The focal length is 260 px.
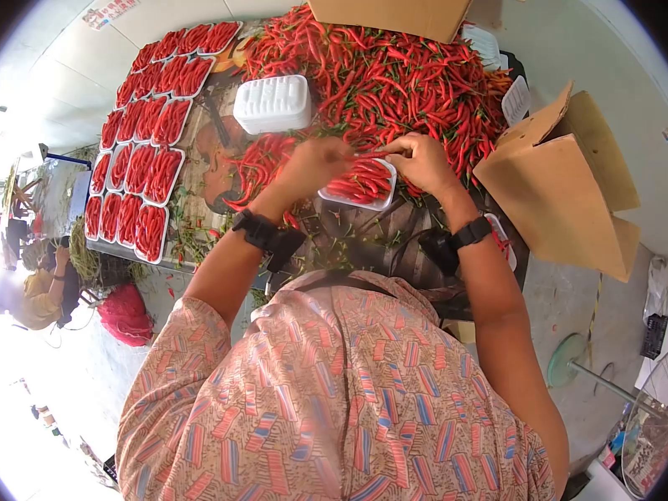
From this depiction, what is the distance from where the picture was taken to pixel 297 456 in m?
0.11

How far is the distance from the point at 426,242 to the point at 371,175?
161 mm

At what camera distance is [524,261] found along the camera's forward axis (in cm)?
46.0

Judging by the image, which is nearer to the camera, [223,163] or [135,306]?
[223,163]

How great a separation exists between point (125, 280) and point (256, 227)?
1.42m

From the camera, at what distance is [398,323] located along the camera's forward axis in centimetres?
22.4

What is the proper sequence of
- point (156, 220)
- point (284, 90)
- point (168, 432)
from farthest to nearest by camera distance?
point (156, 220) → point (284, 90) → point (168, 432)

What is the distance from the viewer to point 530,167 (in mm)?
284

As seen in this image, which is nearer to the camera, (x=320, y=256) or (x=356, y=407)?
(x=356, y=407)

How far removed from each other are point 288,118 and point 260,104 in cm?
5.7

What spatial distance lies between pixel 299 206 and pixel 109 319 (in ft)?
4.60

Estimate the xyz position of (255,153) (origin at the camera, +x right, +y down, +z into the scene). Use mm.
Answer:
(-151, -189, 457)

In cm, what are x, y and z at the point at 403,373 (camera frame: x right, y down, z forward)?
(5.1, 9.0, 16.9)

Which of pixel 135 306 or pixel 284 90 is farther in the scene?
pixel 135 306

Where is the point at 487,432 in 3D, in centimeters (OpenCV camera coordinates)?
(11.1, 12.7, 12.3)

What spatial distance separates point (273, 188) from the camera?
315 millimetres

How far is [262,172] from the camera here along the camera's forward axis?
45.7 cm

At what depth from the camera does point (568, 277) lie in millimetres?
1217

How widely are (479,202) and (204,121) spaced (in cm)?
61.9

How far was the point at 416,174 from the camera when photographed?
0.32 meters

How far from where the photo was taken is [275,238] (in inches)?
13.32

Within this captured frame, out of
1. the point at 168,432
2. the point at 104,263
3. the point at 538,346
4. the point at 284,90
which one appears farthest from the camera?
the point at 538,346

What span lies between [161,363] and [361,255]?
1.221ft
